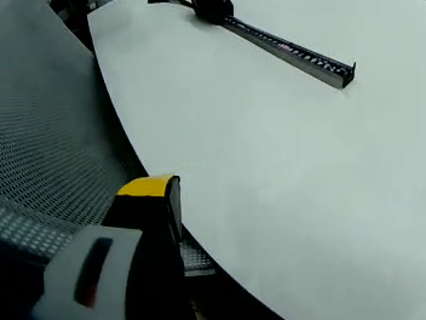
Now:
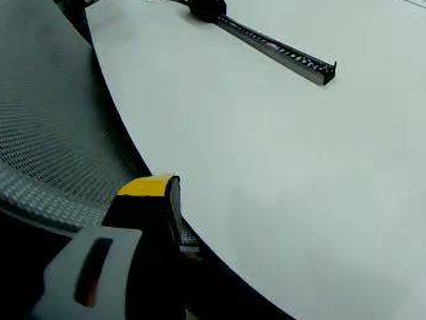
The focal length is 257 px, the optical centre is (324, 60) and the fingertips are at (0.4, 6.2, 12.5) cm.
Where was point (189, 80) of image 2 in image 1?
[195, 86]
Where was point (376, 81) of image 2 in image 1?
[396, 81]
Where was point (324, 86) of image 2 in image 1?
[342, 89]
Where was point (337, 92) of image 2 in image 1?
[354, 94]
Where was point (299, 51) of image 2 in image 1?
[314, 52]
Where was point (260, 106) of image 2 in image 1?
[273, 112]
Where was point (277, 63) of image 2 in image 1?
[290, 65]
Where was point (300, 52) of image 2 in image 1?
[315, 53]
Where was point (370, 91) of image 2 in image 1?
[390, 92]
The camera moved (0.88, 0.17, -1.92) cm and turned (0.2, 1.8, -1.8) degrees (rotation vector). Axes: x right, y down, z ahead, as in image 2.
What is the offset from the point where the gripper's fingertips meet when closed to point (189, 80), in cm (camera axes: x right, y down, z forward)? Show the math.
Match in image 1: (195, 86)
Lens distortion: too large to triangulate
Depth by eye ≈ 31.3 cm
Right of the camera ≈ -18.3 cm
Down from the camera ≈ 2.7 cm
From the fingertips = (right, down, depth) - fingertips = (-18.3, 2.7, 31.3) - (0.4, 6.2, 12.5) = (-18.7, -3.5, 18.8) cm
Is that point where the fingertips would close? no
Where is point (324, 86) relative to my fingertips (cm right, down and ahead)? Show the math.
Match in image 1: (342, 89)
Lens distortion: small
Corrected for the turn = (342, 89) rotated by (-0.2, -1.8, 1.8) degrees = (333, 90)
Disparity in x = 333 - 324 = 9 px, too small to triangulate
Depth by eye ≈ 33.0 cm
Right of the camera = (x - centre x) * depth / focal length = (324 - 324) * 33.0 / 257 = 0.0 cm
Down from the camera = (y - centre y) * depth / focal length = (86 - 60) * 33.0 / 257 = 3.3 cm
From the fingertips = (right, down, depth) - fingertips = (0.0, 3.3, 33.0) - (0.4, 6.2, 12.5) = (-0.4, -2.9, 20.5) cm
Is that point where the fingertips would close? no
